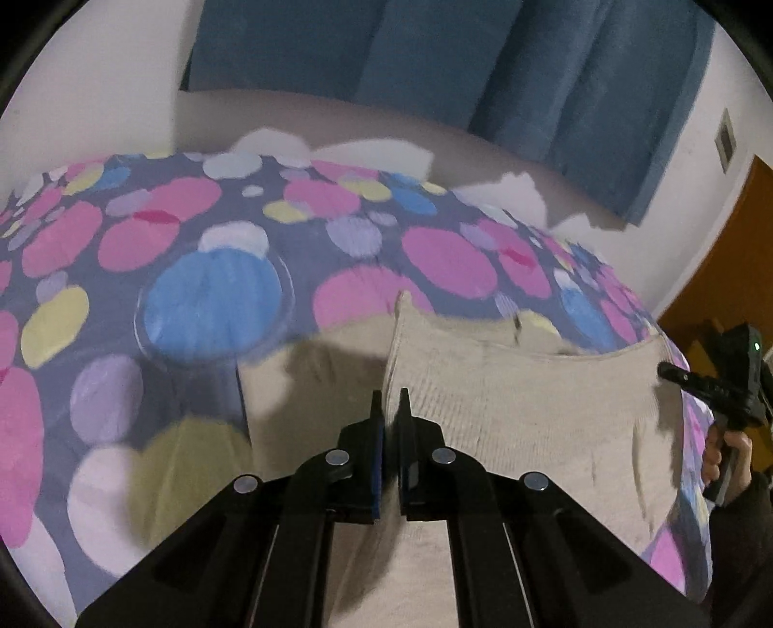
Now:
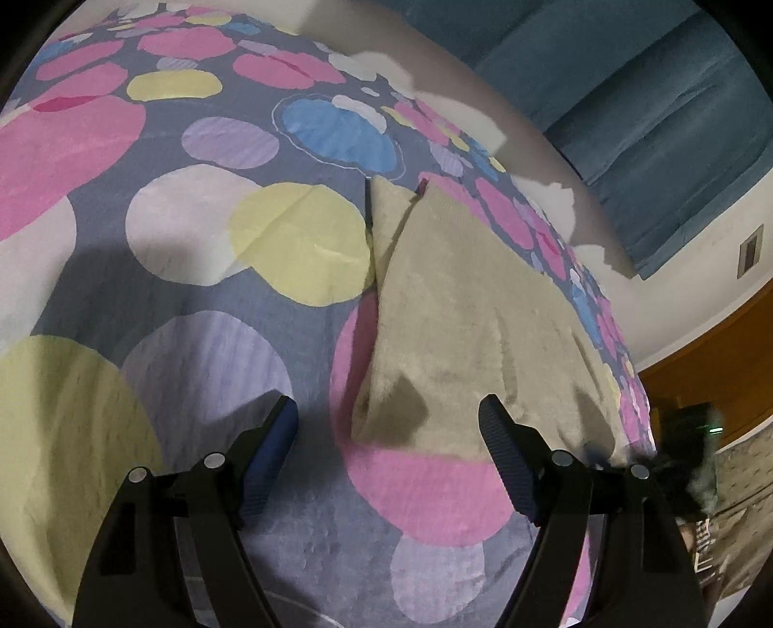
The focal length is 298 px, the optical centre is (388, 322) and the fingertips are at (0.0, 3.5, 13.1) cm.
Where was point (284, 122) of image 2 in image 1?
[146, 327]
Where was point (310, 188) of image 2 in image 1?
[177, 428]
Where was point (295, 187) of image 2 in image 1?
[165, 436]
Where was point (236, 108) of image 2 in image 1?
[102, 336]
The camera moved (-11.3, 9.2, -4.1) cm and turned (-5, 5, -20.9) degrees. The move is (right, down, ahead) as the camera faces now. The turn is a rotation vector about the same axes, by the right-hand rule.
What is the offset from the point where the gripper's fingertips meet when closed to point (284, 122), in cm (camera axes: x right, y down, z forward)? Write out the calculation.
In image 1: (146, 327)
Lens distortion: too large to triangulate
Estimated depth ≈ 20.7 cm
Right of the camera ≈ -9.1 cm
Down from the camera ≈ -17.7 cm
Offset = (right, down, depth) - fingertips = (-9.1, -17.7, 20.7) - (0.0, 3.5, 13.1) = (-9.1, -21.2, 7.6) cm
If I closed now, would that point be between the fingertips? no
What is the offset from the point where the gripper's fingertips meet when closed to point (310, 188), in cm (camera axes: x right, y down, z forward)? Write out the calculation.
In image 1: (177, 428)
Lens distortion: too large to triangulate
Estimated depth ≈ 18.3 cm
Right of the camera ≈ -5.3 cm
Down from the camera ≈ -9.1 cm
Offset = (right, down, depth) - fingertips = (-5.3, -9.1, 18.3) - (0.0, 3.5, 13.1) = (-5.3, -12.6, 5.2) cm
If I closed now, would that point be between the fingertips? no
